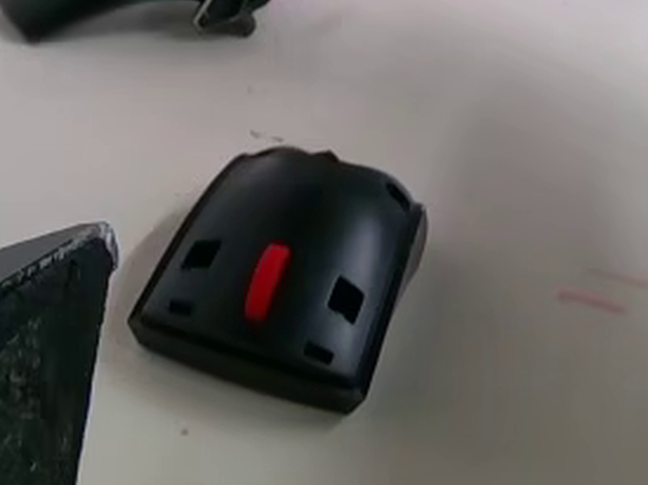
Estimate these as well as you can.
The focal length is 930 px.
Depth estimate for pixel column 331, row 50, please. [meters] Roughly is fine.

approx. 0.42 meters

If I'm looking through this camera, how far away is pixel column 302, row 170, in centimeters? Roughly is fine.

approx. 26 centimeters

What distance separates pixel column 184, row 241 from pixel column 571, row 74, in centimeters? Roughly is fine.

approx. 28 centimeters

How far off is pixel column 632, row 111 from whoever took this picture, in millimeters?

approx. 432 millimeters

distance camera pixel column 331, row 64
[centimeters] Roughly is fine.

approx. 40 centimeters

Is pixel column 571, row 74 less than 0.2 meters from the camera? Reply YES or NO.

NO

